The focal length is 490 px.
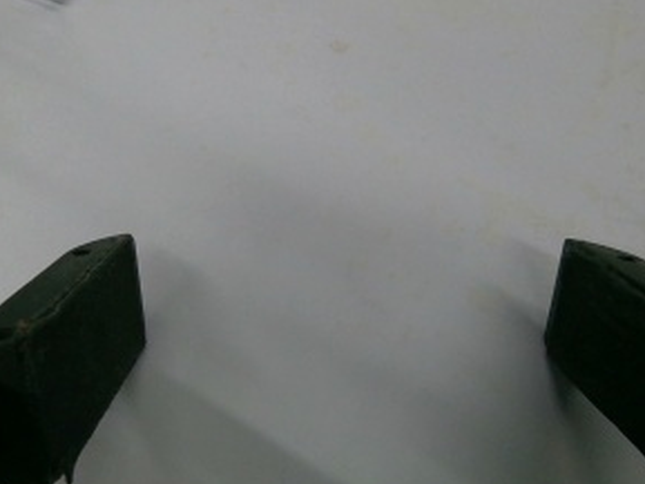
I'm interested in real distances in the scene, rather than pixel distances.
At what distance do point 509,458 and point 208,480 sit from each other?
5.8 centimetres

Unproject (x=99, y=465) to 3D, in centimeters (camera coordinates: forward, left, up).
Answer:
(8.9, 4.2, -4.2)

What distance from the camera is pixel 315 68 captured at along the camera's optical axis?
5.44 inches

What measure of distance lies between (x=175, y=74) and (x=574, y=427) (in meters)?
0.13

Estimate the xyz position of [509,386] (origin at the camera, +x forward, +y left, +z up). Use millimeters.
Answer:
(101, -39, -30)

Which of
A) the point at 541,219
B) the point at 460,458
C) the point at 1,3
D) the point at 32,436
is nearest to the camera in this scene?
the point at 32,436

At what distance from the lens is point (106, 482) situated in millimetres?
89

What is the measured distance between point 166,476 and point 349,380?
0.04 m

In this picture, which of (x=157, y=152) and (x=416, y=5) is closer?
(x=157, y=152)

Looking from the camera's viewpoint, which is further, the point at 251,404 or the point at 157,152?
the point at 157,152

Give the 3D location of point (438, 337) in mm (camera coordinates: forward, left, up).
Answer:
(105, -25, -21)

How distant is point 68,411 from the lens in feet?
0.22

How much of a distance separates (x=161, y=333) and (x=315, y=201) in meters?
0.05

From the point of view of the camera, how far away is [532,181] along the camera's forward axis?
0.409 ft

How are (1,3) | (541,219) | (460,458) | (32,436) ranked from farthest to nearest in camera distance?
1. (1,3)
2. (541,219)
3. (460,458)
4. (32,436)

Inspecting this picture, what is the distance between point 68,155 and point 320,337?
7.9 centimetres

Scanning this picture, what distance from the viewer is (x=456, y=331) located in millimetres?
106

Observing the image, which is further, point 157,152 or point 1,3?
point 1,3

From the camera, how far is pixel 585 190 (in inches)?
4.89

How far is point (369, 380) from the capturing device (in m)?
0.10

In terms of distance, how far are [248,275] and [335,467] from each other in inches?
1.72

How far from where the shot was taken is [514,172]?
125 millimetres

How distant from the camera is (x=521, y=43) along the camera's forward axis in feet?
0.48
